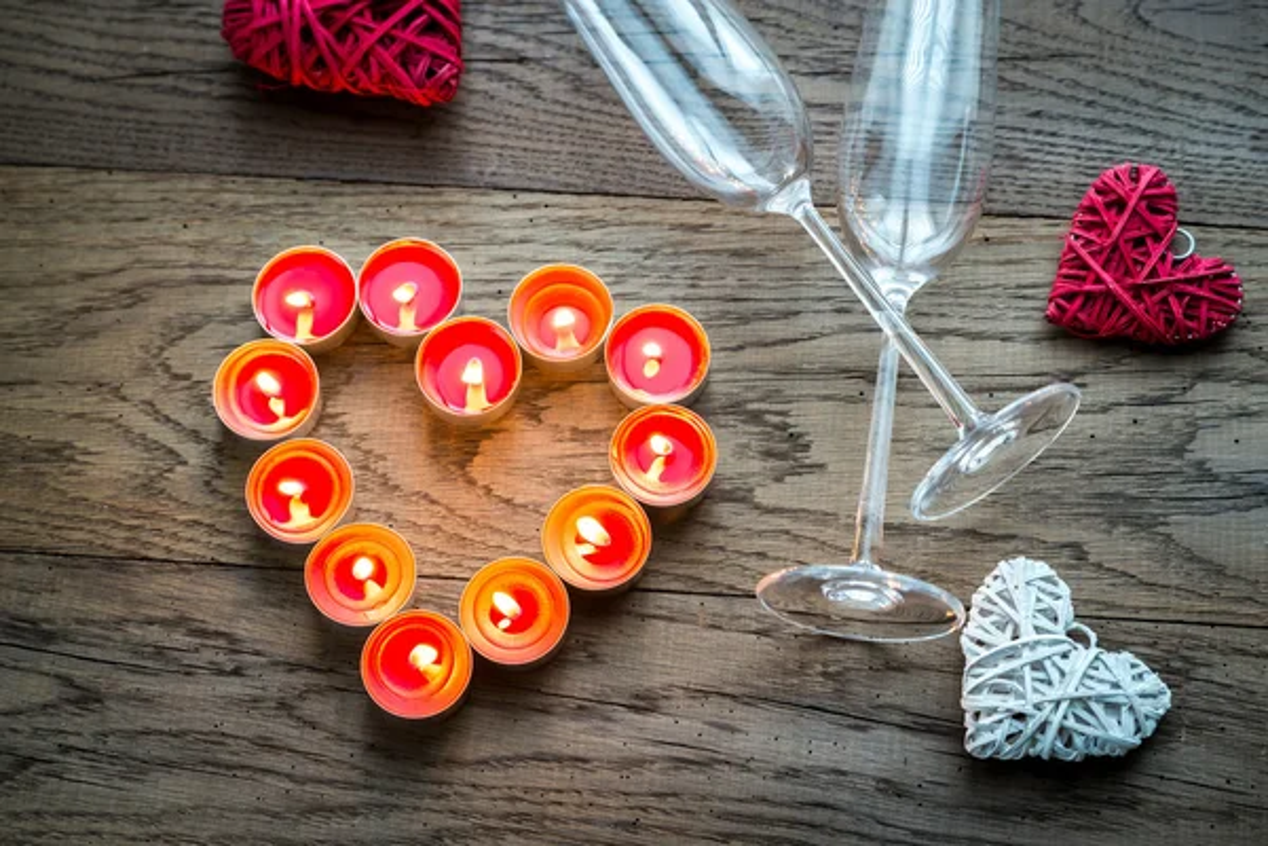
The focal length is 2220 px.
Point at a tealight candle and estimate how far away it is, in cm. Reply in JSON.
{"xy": [417, 665], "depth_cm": 76.0}
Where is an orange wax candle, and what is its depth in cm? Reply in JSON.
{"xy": [514, 612], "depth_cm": 76.4}
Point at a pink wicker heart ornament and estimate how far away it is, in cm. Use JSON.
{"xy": [1138, 267], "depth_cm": 78.2}
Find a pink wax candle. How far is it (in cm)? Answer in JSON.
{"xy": [408, 290], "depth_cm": 79.3}
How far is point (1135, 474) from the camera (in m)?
0.782
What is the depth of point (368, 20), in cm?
79.8
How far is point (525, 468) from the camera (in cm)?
79.3
